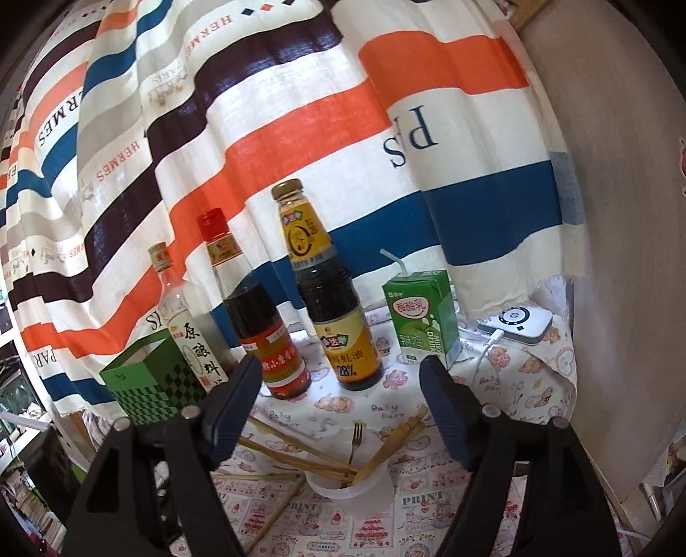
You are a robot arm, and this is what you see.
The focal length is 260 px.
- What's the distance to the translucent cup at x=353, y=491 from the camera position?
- 20.9 cm
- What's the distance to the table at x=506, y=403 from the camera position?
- 25.4 cm
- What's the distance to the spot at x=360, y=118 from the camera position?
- 24.0 cm
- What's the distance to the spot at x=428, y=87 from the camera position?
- 14.6 cm
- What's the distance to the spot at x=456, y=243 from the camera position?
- 19.3 cm
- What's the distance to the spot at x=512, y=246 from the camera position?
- 18.0 cm
